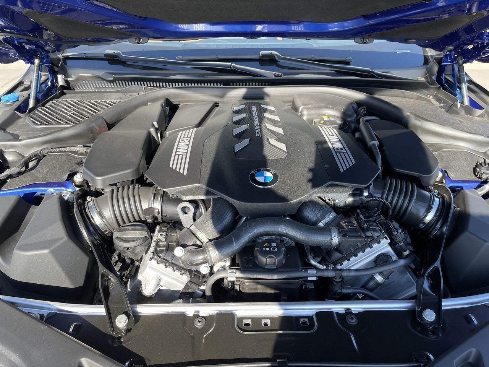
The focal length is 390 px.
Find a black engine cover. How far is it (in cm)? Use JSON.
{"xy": [251, 149], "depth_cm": 89.2}
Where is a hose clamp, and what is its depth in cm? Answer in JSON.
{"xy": [97, 218], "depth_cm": 85.8}
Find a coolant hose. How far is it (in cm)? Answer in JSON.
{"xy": [306, 272], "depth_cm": 79.8}
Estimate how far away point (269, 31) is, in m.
1.053
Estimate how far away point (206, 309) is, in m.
0.758
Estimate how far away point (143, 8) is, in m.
0.979
